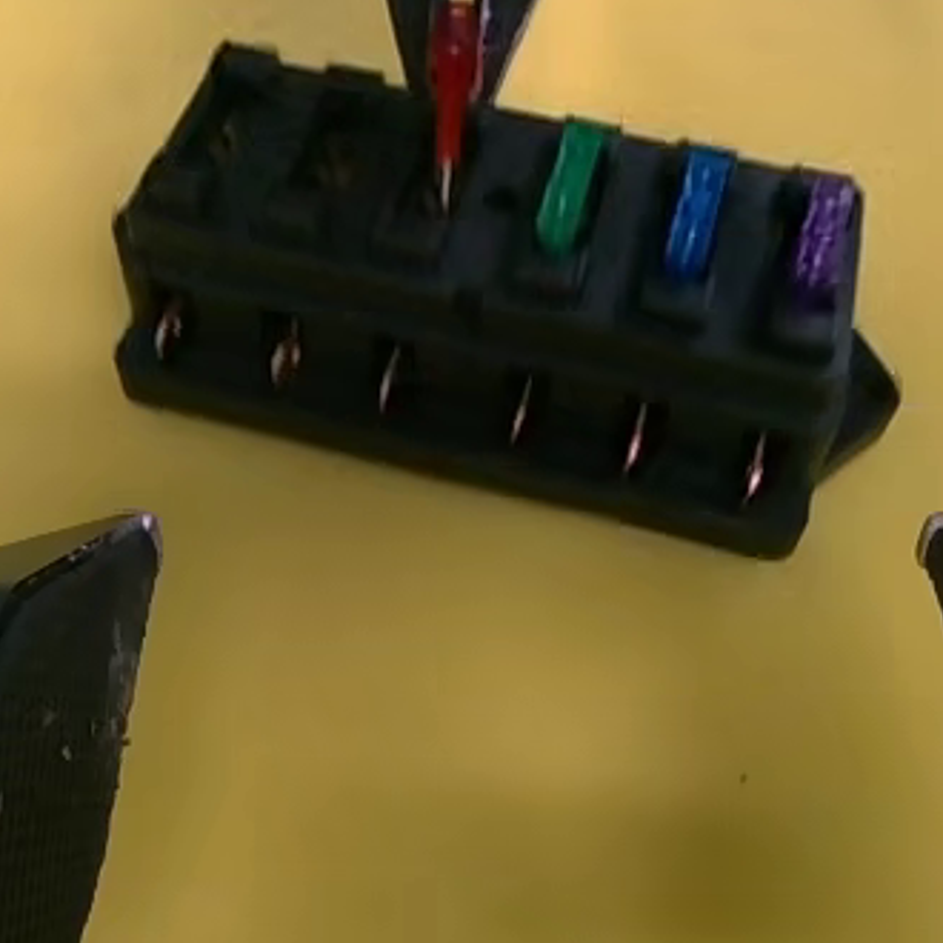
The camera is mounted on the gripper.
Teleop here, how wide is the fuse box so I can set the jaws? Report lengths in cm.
5.0cm
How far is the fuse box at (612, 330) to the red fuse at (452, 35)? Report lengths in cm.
3.9cm
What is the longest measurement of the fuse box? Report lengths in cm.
10.6cm
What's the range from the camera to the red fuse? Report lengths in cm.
13.2cm
